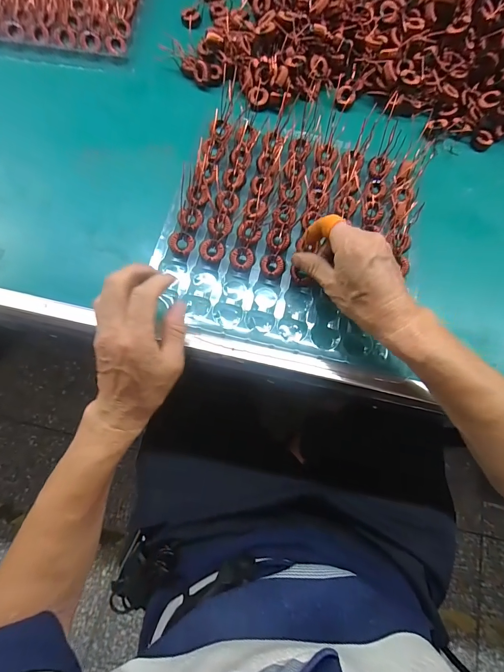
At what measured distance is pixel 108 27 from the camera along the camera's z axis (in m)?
0.455

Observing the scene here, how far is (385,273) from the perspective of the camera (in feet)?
0.951

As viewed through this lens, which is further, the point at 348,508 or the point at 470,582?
the point at 470,582

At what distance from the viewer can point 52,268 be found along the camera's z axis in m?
0.359

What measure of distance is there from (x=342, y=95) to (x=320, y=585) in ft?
1.910

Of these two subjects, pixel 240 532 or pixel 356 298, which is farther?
pixel 240 532

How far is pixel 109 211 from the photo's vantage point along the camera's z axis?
0.387 metres

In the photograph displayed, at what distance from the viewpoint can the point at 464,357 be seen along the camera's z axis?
0.932ft

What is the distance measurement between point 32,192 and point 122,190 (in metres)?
0.103

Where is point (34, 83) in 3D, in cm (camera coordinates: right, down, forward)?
(-29.6, -34.5, 45.2)

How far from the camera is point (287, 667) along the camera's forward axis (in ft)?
0.675

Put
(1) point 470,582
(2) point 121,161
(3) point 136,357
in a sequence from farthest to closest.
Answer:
(1) point 470,582 → (2) point 121,161 → (3) point 136,357

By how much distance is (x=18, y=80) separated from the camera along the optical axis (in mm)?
448

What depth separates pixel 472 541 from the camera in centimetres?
96.3

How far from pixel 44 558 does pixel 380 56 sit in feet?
2.196

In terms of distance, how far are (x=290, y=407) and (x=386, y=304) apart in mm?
582

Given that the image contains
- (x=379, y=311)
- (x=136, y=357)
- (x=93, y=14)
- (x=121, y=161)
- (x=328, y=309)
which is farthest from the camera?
(x=93, y=14)

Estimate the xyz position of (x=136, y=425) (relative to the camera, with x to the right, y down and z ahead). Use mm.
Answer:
(-103, 80, 296)

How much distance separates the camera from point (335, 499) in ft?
1.427

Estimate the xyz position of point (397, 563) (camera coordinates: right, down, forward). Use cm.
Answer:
(17.9, 27.9, 40.6)

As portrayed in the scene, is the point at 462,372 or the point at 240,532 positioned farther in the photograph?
the point at 240,532

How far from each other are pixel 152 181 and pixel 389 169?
29.1 centimetres

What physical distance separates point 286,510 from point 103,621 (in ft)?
2.420
